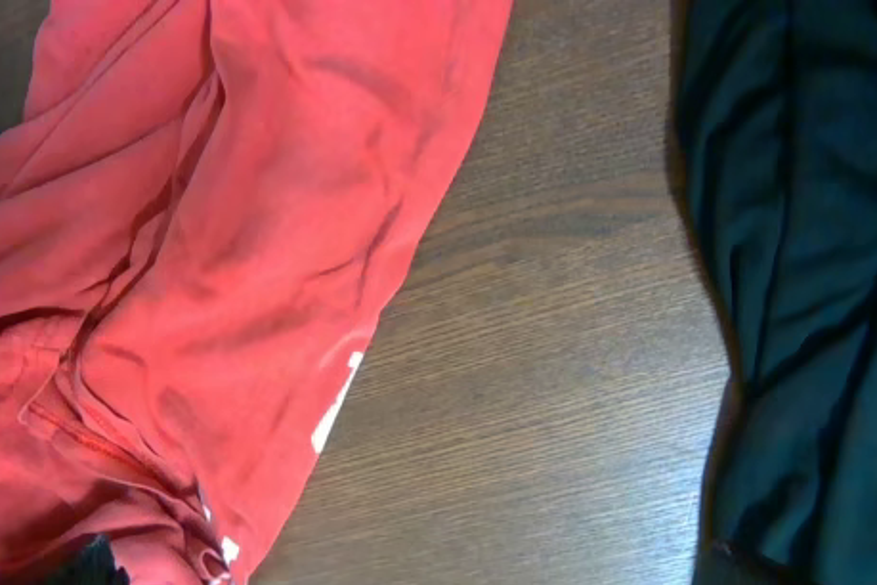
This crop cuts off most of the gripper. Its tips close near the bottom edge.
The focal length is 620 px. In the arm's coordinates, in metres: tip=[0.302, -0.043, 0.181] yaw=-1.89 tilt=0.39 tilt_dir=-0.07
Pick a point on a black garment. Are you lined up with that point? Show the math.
Black garment: at (851, 96)
Where the gripper would land: (449, 399)
Offset right in the image ≈ 0.157 m
Offset up in the image ≈ 0.125 m
Image right, in the arm's axes = (cos(yaw), sin(yaw)) = (cos(-1.89), sin(-1.89)) = (-0.314, -0.949)
Image up, in the arm's axes = (-sin(yaw), cos(yaw)) = (0.949, -0.314)
Move = offset right × image right + offset up × image up = 0.157 × (-0.314, -0.949) + 0.125 × (0.949, -0.314) = (0.069, -0.188) m
New position = tip + move = (0.302, -0.043) + (0.069, -0.188) = (0.371, -0.231) m
Length of the move = √(0.069² + (-0.188)²) = 0.200 m
Lined up (within 0.02 m)? 0.200 ≥ 0.02, so no
